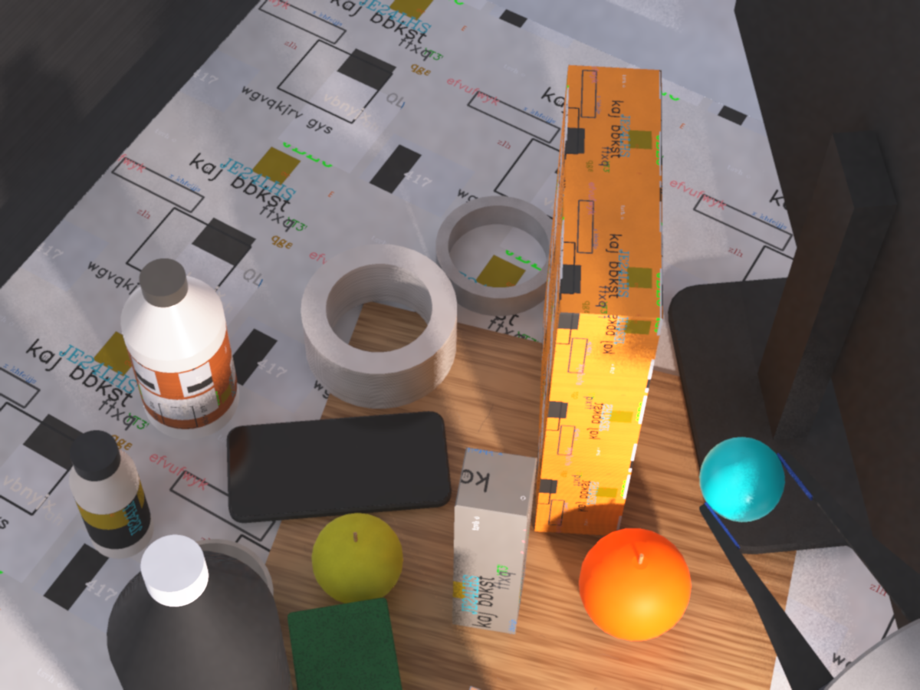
### How far is the ball at (x=741, y=479) from me, looking through this camera in cm? Number only.
82.6

### How far is the box at (x=600, y=297) from me, looking through this camera in cm? Number only.
92.2

### How far is the phone at (x=337, y=467) from me, looking through this camera in cm? Number only.
116.1

### How far is the surface at (x=335, y=322) from me, looking through this camera in cm? Number only.
123.3

### How far is the surface at (x=250, y=66) from me, looking through this camera in cm? Number only.
137.3

### How far is the surface at (x=849, y=652) from me, looking through this camera in cm? Number only.
110.4

